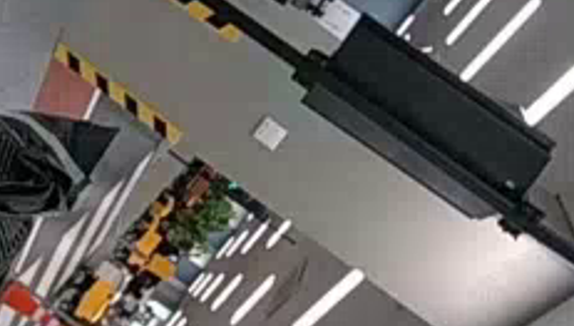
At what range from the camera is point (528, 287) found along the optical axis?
2.66 m

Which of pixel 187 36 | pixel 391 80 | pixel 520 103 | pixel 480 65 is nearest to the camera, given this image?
pixel 391 80

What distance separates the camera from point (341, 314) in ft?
15.86

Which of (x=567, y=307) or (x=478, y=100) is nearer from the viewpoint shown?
(x=478, y=100)

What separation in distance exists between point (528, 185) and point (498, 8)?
6584 mm

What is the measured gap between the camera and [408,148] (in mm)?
1710

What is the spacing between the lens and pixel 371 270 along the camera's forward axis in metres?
2.80

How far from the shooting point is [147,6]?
2467 mm

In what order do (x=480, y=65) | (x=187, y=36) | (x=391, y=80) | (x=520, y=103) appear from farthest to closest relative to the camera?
(x=480, y=65)
(x=520, y=103)
(x=187, y=36)
(x=391, y=80)

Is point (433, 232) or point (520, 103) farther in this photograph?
point (520, 103)

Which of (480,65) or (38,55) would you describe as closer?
(38,55)

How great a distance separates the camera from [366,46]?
1.70 metres

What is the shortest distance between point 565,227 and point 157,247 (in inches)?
316.74

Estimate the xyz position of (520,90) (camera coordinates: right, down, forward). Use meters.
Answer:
(1.940, -0.597, 4.966)

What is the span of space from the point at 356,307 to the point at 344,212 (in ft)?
7.42

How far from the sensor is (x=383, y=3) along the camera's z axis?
13878 mm

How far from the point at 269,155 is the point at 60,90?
4.318 ft

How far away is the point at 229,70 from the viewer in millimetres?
2526

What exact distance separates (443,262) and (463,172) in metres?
1.11

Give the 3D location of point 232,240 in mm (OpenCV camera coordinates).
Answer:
(-1076, 1497, 10308)

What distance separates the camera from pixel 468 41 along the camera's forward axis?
305.90 inches

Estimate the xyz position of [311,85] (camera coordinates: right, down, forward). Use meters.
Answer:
(0.069, -0.238, 1.732)

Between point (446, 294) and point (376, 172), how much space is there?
2.395 ft
